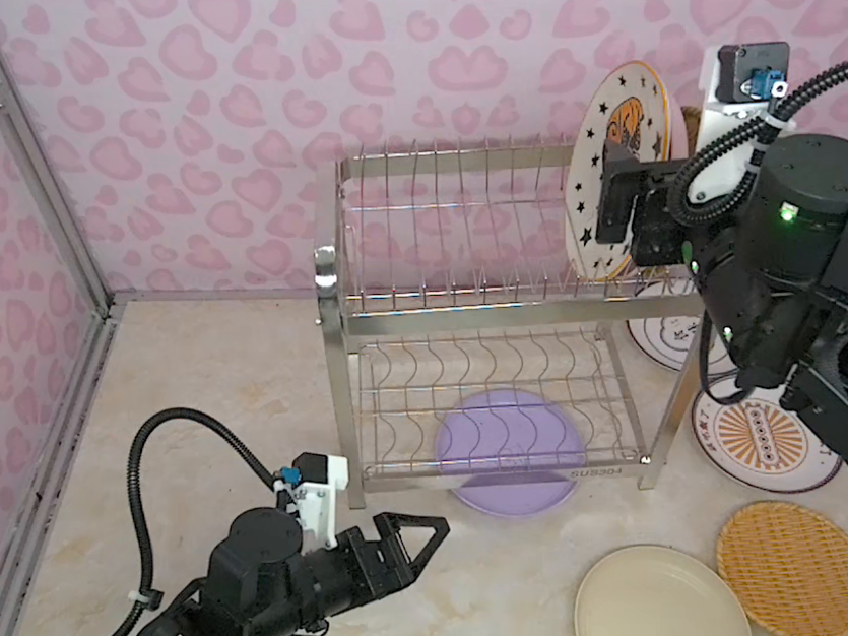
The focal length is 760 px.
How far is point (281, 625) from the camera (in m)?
0.628
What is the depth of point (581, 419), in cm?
103.4
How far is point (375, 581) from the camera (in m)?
0.652
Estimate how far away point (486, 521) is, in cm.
97.0
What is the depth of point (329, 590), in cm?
65.5
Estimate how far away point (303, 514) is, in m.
0.695
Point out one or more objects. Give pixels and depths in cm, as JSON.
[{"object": "cream plain plate", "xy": [659, 632], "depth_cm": 86.8}]
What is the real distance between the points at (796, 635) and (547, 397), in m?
0.409
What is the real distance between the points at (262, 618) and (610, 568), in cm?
46.5
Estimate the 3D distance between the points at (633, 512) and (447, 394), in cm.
28.9
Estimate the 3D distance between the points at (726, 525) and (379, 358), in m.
0.511
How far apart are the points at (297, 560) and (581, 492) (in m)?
0.514
